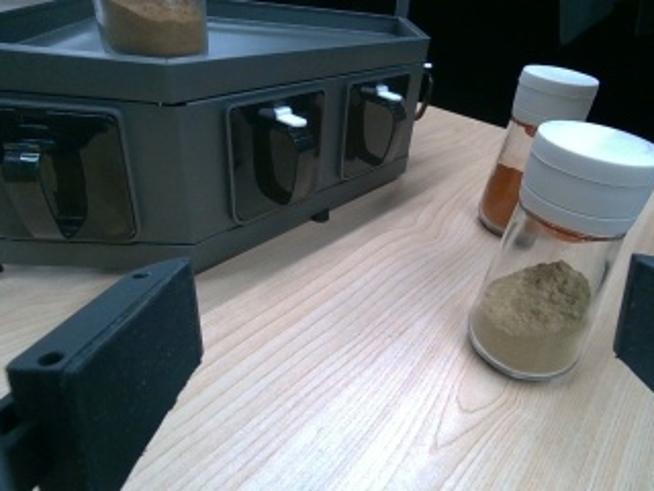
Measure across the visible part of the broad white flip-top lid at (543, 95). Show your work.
Real size ≈ 6.1 cm
Opposite edges: (516, 95), (595, 95)
Apparent size = 595 - 516 = 79 px
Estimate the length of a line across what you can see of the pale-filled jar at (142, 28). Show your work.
Real size ≈ 6.0 cm
Opposite edges: (99, 28), (205, 28)
Apparent size = 205 - 99 = 106 px
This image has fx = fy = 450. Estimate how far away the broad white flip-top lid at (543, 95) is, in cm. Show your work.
Depth = focal length * real size / apparent size = 450 * 6.1 / 79 = 34.7 cm
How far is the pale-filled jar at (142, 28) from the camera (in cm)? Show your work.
Depth = focal length * real size / apparent size = 450 * 6.0 / 106 = 25.5 cm
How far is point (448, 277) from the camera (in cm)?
35.1
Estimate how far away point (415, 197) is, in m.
0.465
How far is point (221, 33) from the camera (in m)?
0.447
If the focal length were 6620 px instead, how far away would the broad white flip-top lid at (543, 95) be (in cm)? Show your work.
Depth = focal length * real size / apparent size = 6620 * 6.1 / 79 = 511.2 cm
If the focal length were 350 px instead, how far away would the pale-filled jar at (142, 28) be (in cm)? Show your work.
Depth = focal length * real size / apparent size = 350 * 6.0 / 106 = 19.8 cm
